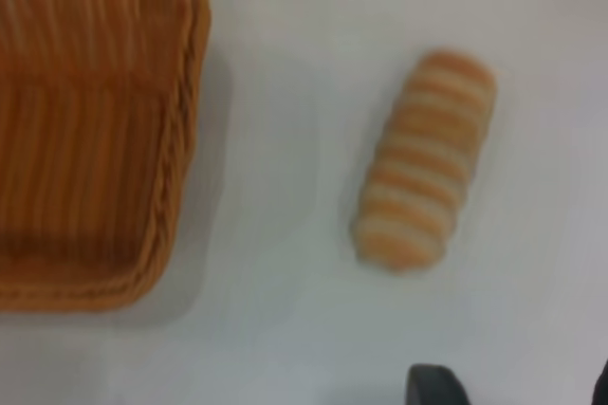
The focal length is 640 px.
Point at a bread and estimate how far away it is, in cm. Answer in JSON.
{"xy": [413, 194], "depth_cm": 39.5}
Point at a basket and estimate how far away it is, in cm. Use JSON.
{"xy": [63, 92], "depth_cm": 45.9}
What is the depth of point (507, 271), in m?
0.42
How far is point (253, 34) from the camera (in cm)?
46.8
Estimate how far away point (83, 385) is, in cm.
41.7
